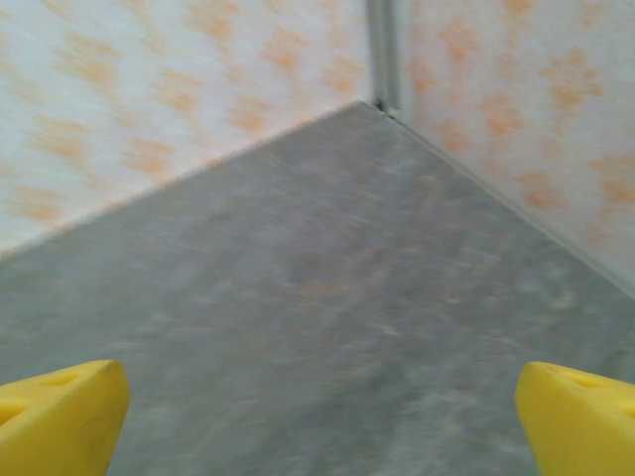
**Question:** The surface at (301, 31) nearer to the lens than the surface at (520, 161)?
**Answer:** no

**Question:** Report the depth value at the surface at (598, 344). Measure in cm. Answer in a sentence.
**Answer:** Looking through the camera, the surface at (598, 344) is about 26.8 centimetres away.

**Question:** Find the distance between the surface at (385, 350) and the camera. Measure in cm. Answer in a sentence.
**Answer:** The distance from the camera to the surface at (385, 350) is 29.4 centimetres.

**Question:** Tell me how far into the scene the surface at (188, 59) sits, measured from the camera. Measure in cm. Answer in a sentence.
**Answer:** The surface at (188, 59) lies at roughly 45.0 centimetres from the camera.

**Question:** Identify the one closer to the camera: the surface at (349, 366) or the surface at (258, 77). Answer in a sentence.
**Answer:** Of the surface at (349, 366) and the surface at (258, 77), the shallower in depth is the surface at (349, 366).

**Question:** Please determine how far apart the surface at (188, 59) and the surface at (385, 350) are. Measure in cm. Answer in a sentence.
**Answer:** The Euclidean distance from the surface at (188, 59) to the surface at (385, 350) measures 39.0 centimetres.

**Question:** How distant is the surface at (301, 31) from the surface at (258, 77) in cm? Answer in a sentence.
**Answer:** A straight line from the surface at (258, 77) to the surface at (301, 31) would be 7.9 centimetres long.

